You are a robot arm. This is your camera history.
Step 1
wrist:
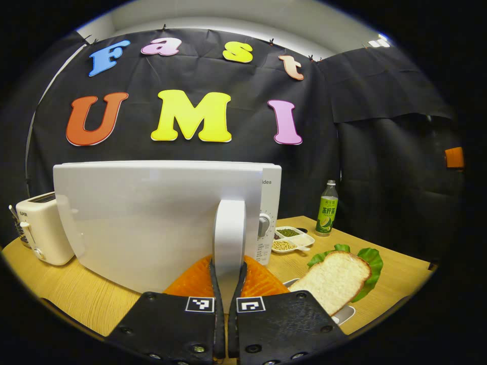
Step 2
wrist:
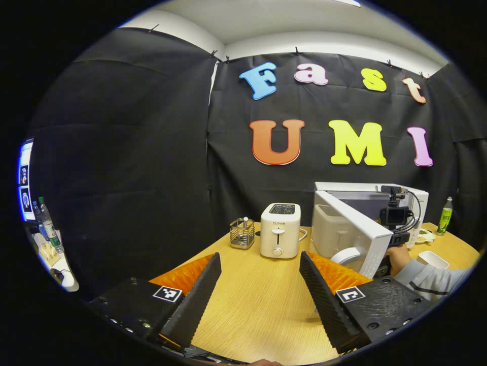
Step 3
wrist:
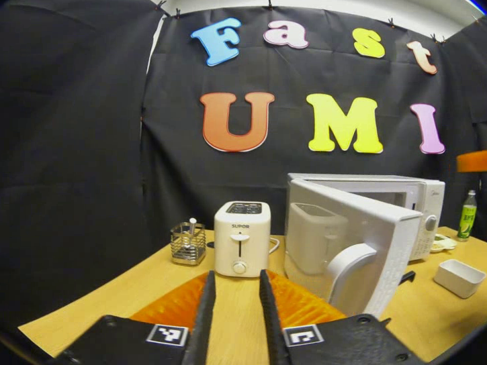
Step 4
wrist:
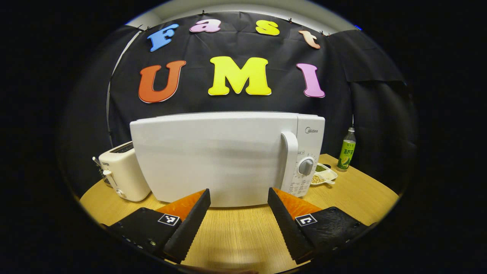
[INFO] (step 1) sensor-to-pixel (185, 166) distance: 12.5 cm
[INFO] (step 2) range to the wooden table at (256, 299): 27.3 cm
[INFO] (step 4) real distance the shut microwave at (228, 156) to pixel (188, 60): 71.0 cm
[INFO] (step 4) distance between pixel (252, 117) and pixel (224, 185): 15.3 cm
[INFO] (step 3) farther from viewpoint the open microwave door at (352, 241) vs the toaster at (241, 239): The toaster
